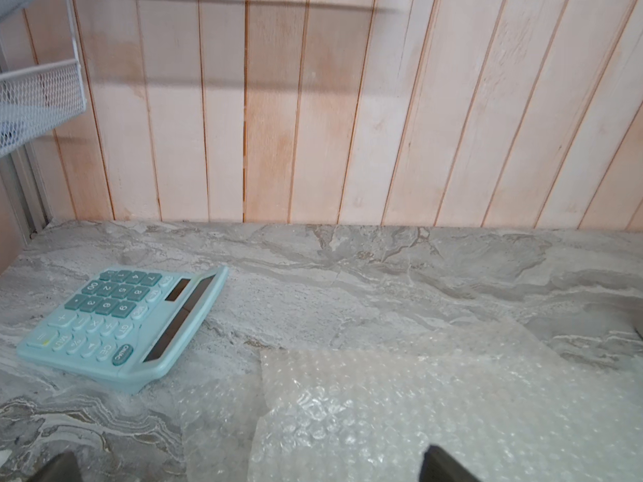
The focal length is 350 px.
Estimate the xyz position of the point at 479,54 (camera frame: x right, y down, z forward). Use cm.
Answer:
(16.2, -18.8, 43.7)

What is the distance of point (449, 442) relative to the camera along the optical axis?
241 mm

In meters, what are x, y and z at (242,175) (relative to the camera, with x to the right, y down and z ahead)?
(-0.102, -0.076, 0.427)

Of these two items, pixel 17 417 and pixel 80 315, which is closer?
pixel 17 417

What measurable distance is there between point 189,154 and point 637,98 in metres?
0.53

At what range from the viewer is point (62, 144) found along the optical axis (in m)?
0.36

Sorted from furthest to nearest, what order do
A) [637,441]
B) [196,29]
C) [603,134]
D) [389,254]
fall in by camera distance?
[603,134] → [389,254] → [196,29] → [637,441]

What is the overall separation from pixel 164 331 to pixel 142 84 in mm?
270

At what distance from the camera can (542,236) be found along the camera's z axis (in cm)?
51.0

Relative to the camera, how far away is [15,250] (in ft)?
1.16

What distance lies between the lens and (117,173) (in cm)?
38.9

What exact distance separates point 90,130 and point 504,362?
463 millimetres

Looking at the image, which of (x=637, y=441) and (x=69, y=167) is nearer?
(x=637, y=441)

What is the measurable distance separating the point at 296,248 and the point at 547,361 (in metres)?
0.24

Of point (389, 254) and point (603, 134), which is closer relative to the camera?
point (389, 254)

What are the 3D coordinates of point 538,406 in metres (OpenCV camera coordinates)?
(0.150, 0.112, 0.280)

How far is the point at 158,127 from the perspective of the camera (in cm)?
38.0

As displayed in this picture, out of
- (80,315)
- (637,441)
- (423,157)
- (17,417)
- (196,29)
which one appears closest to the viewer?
(17,417)

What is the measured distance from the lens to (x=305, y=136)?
1.401ft

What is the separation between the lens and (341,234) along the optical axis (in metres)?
0.45

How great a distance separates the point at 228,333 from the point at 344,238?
206mm

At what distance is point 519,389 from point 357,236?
8.69 inches

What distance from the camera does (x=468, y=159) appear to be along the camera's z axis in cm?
48.9
